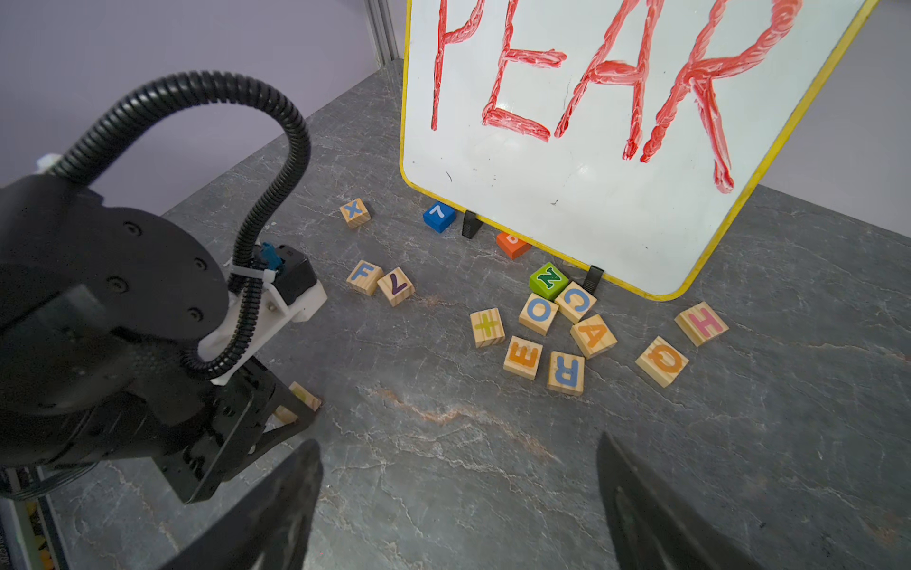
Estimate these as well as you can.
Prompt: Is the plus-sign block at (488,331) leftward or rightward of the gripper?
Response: Right

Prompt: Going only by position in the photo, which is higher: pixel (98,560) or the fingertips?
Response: The fingertips

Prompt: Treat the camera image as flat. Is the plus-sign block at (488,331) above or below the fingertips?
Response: Above

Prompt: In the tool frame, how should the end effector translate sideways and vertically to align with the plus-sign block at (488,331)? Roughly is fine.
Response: Right: 0.03 metres / down: 0.10 metres

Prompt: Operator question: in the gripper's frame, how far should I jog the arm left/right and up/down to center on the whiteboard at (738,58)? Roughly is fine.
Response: Right: 0.19 metres / up: 0.12 metres

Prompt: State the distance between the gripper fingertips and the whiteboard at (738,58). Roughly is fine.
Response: ~0.30 metres

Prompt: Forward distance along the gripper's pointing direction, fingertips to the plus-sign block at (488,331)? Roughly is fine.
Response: ~0.20 metres

